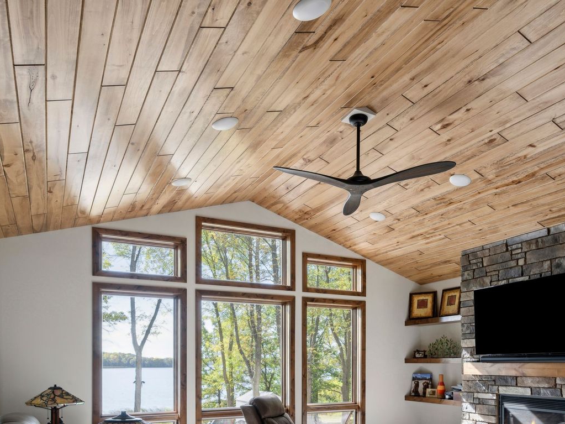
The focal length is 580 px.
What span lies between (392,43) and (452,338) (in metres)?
5.29

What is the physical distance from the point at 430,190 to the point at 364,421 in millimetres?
3568

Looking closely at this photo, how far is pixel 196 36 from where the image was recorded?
2.79 meters

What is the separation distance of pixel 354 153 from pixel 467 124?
1158mm

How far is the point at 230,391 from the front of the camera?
22.5 feet

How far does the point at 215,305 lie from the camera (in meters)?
6.98

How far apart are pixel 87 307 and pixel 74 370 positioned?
640 mm

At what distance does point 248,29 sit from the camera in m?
2.90

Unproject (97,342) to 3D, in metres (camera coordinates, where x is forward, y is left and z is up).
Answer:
(6.12, 1.94, -1.37)

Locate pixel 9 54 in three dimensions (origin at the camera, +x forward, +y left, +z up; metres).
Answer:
(2.48, 1.16, 0.67)

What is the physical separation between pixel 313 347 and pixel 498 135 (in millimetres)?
4070

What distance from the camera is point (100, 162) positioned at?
4.32 m

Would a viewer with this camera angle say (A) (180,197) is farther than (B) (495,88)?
Yes

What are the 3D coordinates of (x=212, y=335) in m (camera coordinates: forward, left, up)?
(6.89, 0.83, -1.47)

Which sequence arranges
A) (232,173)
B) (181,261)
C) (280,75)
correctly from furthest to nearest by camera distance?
(181,261) > (232,173) > (280,75)

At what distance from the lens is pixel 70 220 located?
5855mm

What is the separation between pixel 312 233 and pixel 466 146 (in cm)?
323

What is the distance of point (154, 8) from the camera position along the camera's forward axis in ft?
8.08

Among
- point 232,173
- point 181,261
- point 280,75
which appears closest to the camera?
point 280,75

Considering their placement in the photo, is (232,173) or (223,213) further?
(223,213)

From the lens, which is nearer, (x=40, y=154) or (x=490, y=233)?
(x=40, y=154)

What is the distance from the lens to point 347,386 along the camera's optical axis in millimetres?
7801

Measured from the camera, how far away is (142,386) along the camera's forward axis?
634 centimetres
